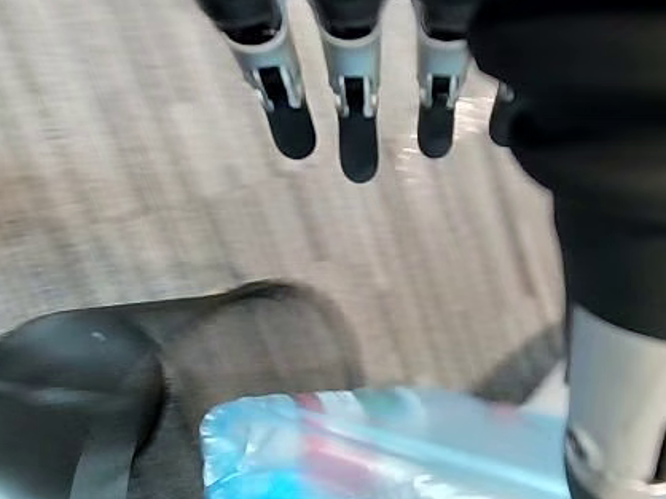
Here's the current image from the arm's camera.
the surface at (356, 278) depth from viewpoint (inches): 26.5
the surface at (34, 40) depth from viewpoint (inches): 20.2
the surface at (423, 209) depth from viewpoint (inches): 29.2
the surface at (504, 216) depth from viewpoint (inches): 32.8
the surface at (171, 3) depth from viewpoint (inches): 22.4
